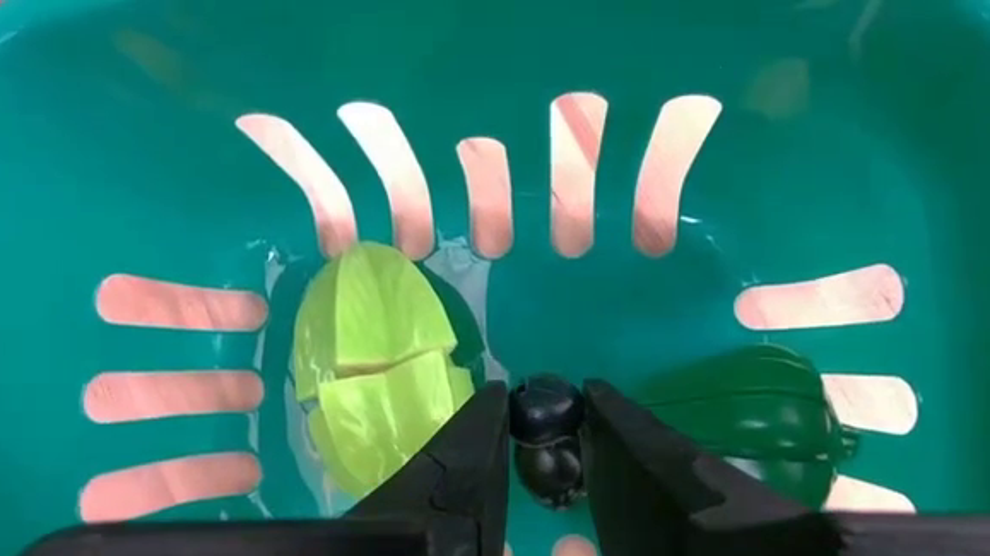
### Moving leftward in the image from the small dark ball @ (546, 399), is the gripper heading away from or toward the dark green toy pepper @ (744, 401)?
away from

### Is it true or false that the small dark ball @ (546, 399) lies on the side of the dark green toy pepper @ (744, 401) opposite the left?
false

